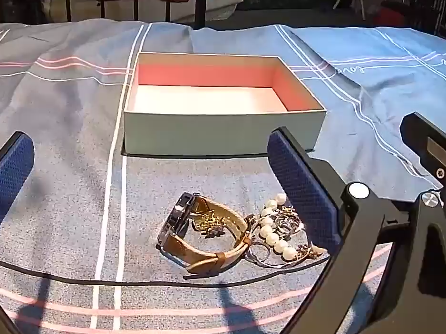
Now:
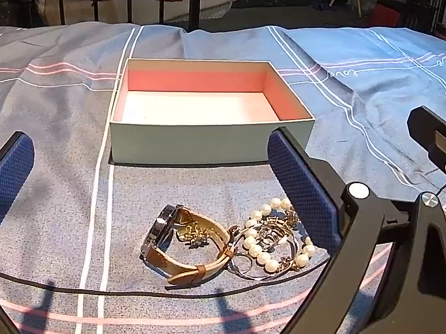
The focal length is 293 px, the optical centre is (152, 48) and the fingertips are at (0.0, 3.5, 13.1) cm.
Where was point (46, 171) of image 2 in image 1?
[58, 162]
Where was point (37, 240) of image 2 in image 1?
[49, 230]
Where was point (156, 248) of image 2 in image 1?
[175, 236]
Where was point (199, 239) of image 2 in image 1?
[216, 228]
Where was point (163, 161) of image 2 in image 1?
[176, 152]
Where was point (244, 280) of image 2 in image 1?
[262, 268]
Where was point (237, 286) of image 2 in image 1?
[256, 274]
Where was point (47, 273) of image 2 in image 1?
[60, 264]
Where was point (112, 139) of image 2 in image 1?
[125, 130]
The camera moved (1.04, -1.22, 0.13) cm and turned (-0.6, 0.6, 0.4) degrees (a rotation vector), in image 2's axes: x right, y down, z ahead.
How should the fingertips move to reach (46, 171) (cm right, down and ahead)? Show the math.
Match in image 1: (58, 162)
Lens distortion: too large to triangulate
Depth ≈ 23.9 cm
Right of the camera ≈ -9.7 cm
Down from the camera ≈ 11.3 cm
Offset = (right, down, depth) − fingertips = (-9.7, 11.3, 23.9) − (0.0, 3.5, 13.1) = (-9.7, 7.8, 10.8) cm
Would the fingertips close on that exact spot? no
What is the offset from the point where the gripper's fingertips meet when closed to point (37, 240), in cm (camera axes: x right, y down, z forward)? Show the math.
Match in image 1: (49, 230)
Lens distortion: too large to triangulate
Depth ≈ 16.9 cm
Right of the camera ≈ -8.4 cm
Down from the camera ≈ 14.1 cm
Offset = (right, down, depth) − fingertips = (-8.4, 14.1, 16.9) − (0.0, 3.5, 13.1) = (-8.4, 10.6, 3.8) cm
Would the fingertips close on that exact spot? no
